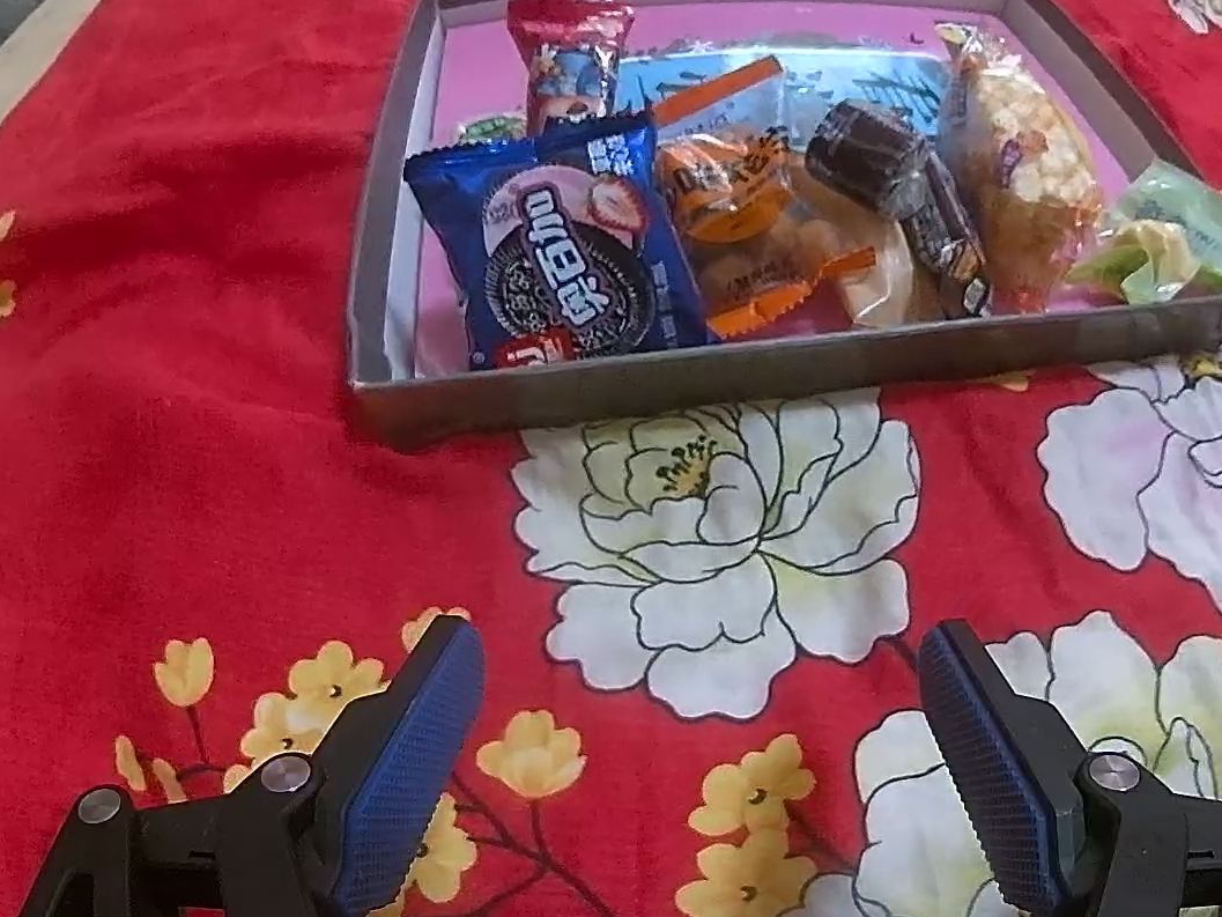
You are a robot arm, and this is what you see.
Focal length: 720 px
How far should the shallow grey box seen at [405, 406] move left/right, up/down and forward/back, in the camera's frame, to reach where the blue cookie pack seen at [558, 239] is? 3.9 cm right, 3.9 cm up and 0.2 cm back
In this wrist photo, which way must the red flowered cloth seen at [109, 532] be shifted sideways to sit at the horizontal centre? Right
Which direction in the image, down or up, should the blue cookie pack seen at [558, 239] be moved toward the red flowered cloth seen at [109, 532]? Down
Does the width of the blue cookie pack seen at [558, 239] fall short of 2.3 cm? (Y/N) N
